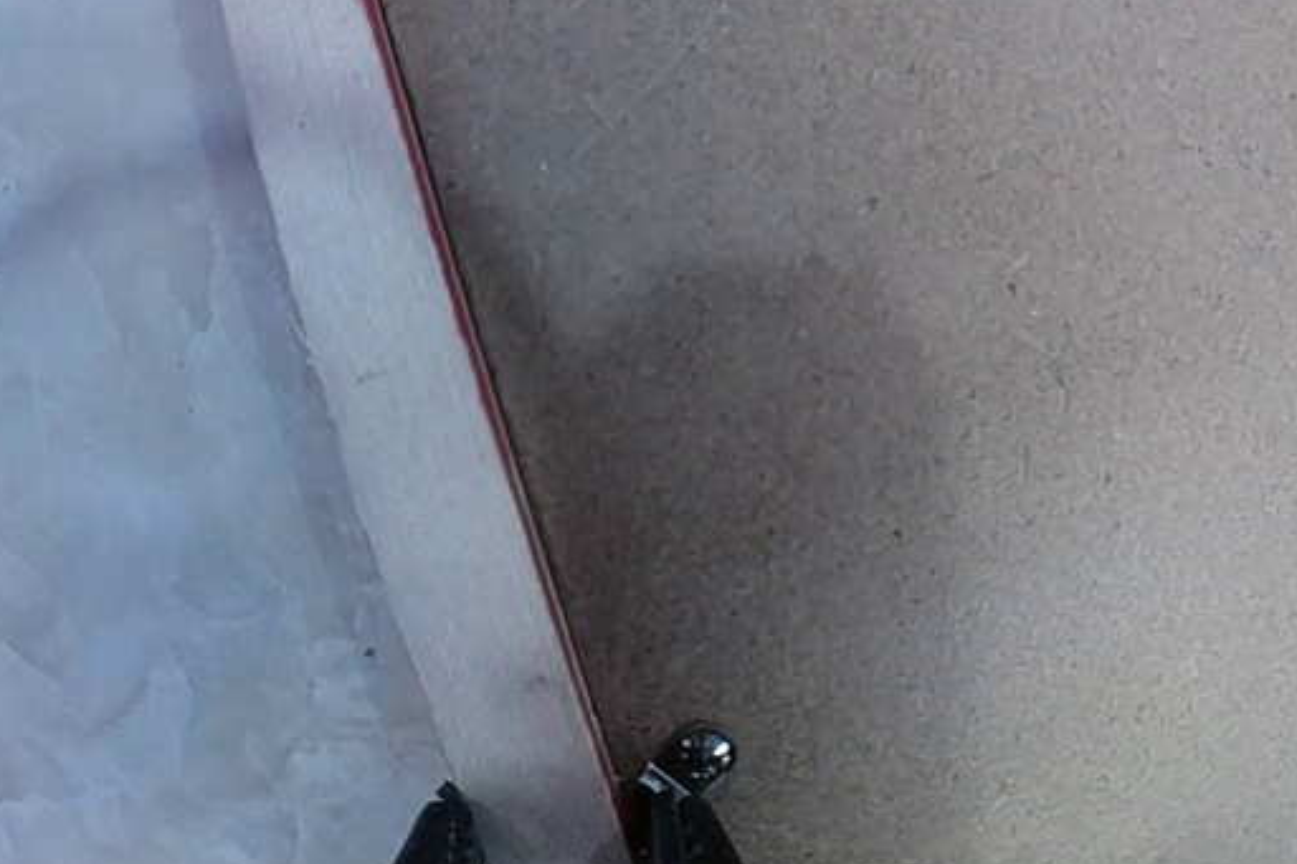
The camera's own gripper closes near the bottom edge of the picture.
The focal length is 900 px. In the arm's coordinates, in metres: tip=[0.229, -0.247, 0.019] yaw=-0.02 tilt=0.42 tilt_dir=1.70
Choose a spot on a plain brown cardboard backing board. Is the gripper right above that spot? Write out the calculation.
Plain brown cardboard backing board: pixel (890, 138)
Going straight down, the gripper lands at: (562, 837)
Offset right in the picture ≈ 0.037 m
Offset up in the picture ≈ 0.078 m
Picture right, in the arm's axes = (cos(yaw), sin(yaw)) = (cos(-0.02), sin(-0.02)) = (1.000, -0.020)
Picture up, in the arm's axes = (-sin(yaw), cos(yaw)) = (0.020, 1.000)
Move = offset right × picture right + offset up × picture up = 0.037 × (1.000, -0.020) + 0.078 × (0.020, 1.000) = (0.039, 0.077) m
New position = tip + move = (0.229, -0.247) + (0.039, 0.077) = (0.268, -0.170) m
Length of the move = √(0.039² + 0.077²) = 0.086 m
Lined up (within 0.02 m)? 0.086 ≥ 0.02, so no
